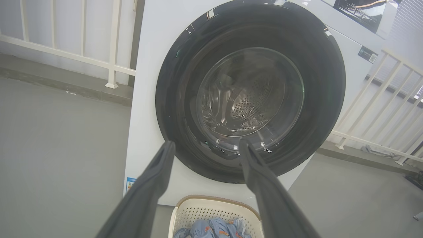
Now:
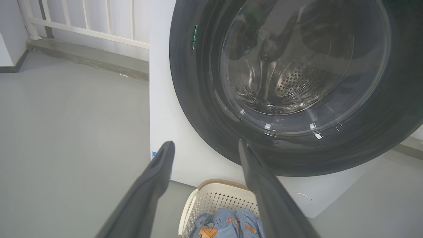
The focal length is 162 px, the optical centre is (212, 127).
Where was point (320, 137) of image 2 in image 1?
[268, 152]
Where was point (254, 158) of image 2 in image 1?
on the gripper
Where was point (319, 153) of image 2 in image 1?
[268, 164]
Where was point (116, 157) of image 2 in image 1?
[78, 186]
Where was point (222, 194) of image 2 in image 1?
[196, 208]
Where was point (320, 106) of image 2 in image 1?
[265, 129]
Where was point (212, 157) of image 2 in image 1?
[186, 176]
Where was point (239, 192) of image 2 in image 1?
[212, 204]
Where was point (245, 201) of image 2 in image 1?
[216, 210]
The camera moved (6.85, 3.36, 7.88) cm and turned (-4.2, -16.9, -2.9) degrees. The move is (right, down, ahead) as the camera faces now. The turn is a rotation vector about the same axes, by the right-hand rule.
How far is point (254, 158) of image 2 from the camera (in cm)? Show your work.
Same point in image 1: it moves with the camera, so can't triangulate
Estimated depth: about 8.8 cm
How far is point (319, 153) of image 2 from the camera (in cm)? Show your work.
Same point in image 1: (268, 164)
Lens distortion: small
Without the rotation = (268, 164) rotated by (4.2, 16.9, 2.9) degrees = (326, 161)
Shift in y = 161 - 153 = 8 px, too small to triangulate
Estimated depth: about 36.5 cm
